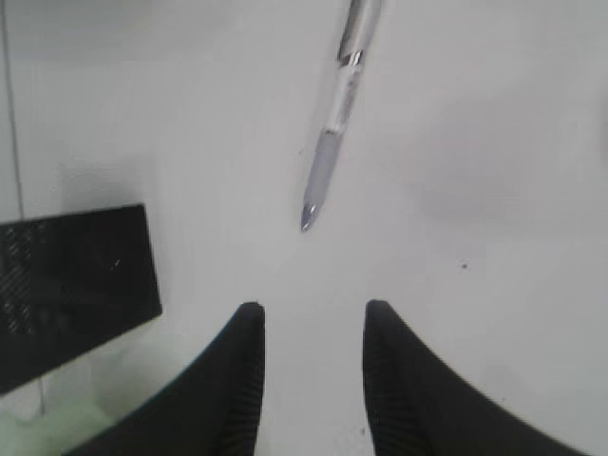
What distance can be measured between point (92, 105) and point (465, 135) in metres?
0.230

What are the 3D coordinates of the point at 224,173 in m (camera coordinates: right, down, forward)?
(-0.047, -0.023, 0.276)

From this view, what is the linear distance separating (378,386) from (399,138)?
0.163 m

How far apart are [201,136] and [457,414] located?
0.237 metres

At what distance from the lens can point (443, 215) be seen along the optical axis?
235mm

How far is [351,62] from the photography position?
237 mm

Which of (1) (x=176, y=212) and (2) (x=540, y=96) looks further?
(1) (x=176, y=212)

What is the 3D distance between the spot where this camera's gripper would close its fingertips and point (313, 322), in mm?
149

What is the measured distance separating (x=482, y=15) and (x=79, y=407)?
30.2 centimetres

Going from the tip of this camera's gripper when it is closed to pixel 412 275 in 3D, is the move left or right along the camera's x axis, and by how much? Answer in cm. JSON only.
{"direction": "right", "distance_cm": 5.4}

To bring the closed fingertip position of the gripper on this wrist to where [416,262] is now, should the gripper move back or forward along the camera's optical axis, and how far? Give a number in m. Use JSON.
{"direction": "forward", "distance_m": 0.122}

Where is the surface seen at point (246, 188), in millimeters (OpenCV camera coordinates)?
(-34, -14, 272)

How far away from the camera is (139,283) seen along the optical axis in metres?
0.285

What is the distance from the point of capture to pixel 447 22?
227 mm

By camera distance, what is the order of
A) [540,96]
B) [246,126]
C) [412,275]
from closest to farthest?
[540,96]
[412,275]
[246,126]

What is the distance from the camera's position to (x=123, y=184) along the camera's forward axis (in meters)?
0.302

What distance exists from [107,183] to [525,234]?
24.9 cm

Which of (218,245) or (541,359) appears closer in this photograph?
(541,359)

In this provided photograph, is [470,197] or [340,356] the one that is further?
[340,356]

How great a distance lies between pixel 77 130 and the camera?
310 mm

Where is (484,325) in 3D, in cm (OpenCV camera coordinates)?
(9.0, 5.6, 23.4)

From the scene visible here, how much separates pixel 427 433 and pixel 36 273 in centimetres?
21.3

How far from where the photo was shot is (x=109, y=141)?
302mm

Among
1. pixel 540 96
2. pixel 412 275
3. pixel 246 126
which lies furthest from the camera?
pixel 246 126

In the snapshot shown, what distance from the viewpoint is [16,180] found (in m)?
0.331

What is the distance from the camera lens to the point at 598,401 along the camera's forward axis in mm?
220

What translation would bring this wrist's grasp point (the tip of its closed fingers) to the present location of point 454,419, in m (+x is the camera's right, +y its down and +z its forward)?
(0.020, -0.001, -0.051)
